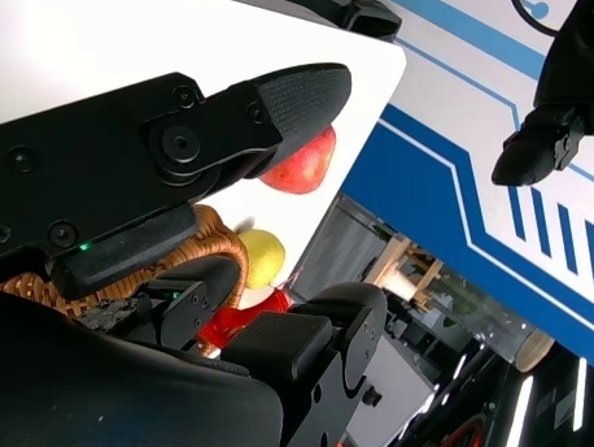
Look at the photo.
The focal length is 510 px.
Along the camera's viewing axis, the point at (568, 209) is 110 cm out.
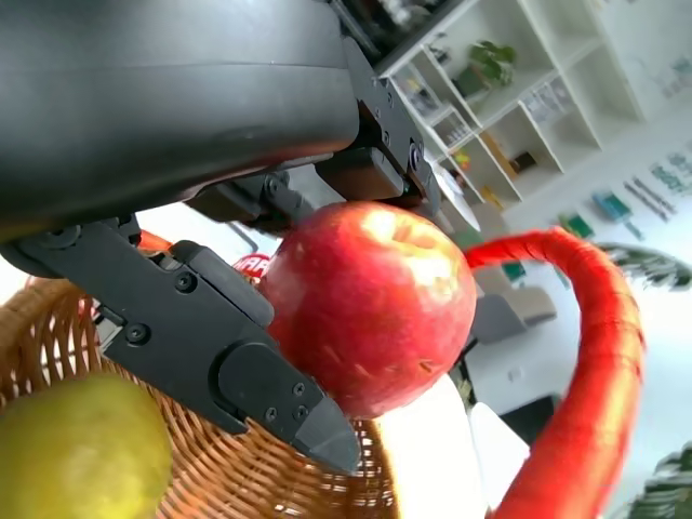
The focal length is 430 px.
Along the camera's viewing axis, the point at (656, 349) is 222 cm out.
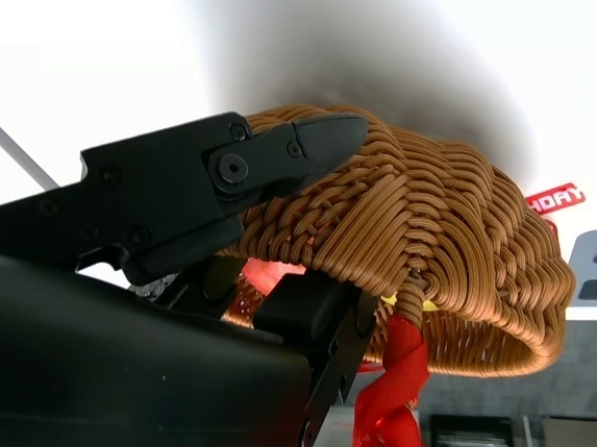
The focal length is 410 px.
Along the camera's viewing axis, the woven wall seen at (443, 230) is 13 cm out.
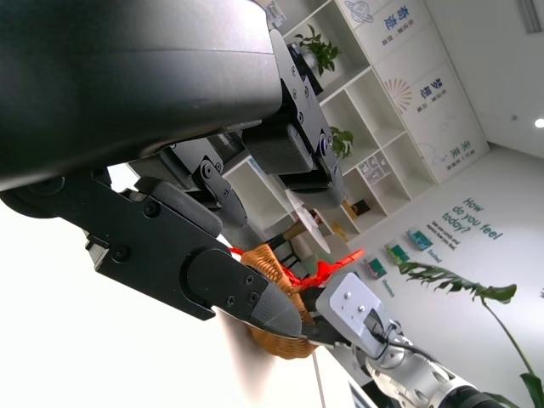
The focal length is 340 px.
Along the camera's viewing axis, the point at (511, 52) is 254 cm out.
